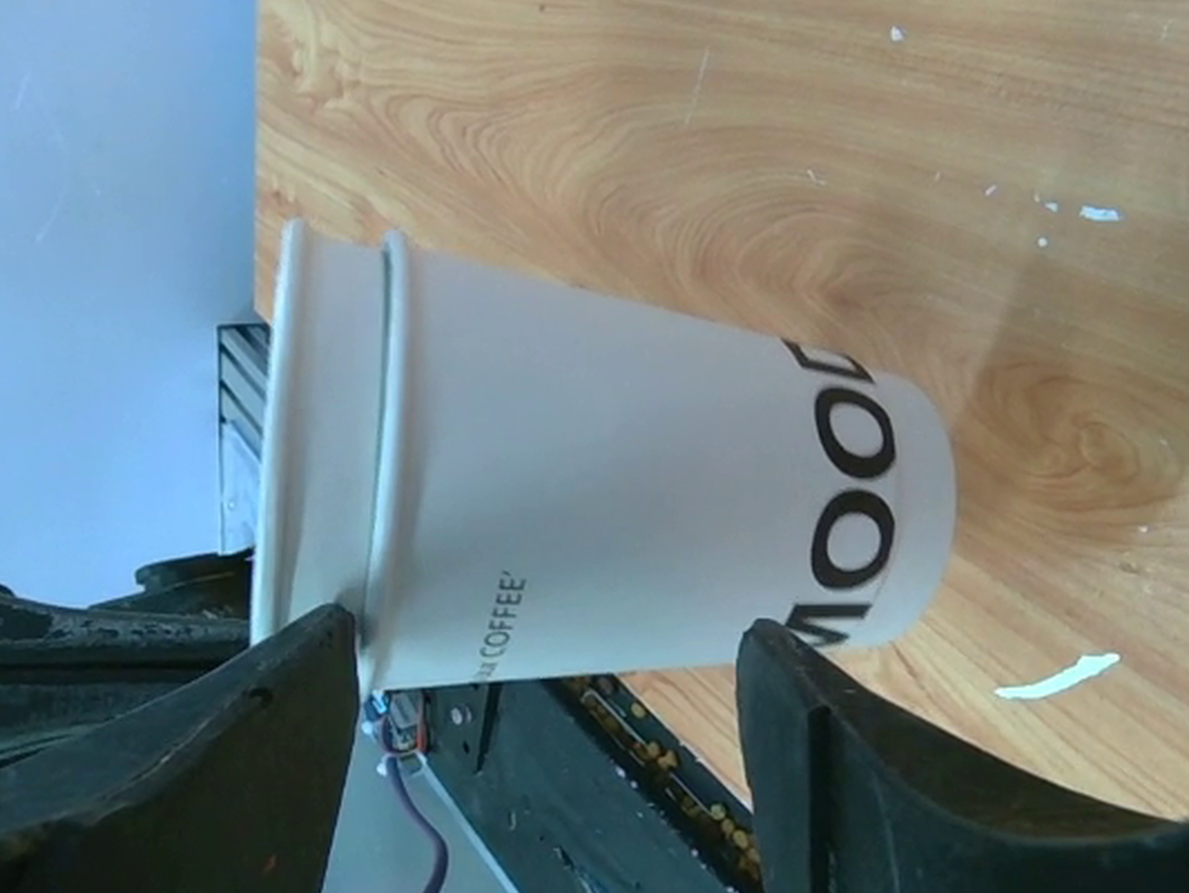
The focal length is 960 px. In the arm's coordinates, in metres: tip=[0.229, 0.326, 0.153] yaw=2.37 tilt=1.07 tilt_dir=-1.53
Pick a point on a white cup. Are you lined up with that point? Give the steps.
White cup: at (583, 476)
Where the gripper would land, going straight down: (682, 591)
Offset right in the image ≈ -0.005 m
Offset up in the image ≈ 0.021 m
Image right, in the arm's axes = (cos(yaw), sin(yaw)) = (cos(2.37), sin(2.37)) = (-0.717, 0.697)
Image up, in the arm's axes = (-sin(yaw), cos(yaw)) = (-0.697, -0.717)
Move = offset right · image right + offset up · image up = -0.005 · (-0.717, 0.697) + 0.021 · (-0.697, -0.717) = (-0.011, -0.019) m
Goal = tip + move = (0.229, 0.326) + (-0.011, -0.019) = (0.218, 0.307) m
Distance to move = √((-0.011)² + (-0.019)²) = 0.022 m
Lined up (within 0.02 m)? 0.022 ≥ 0.02, so no
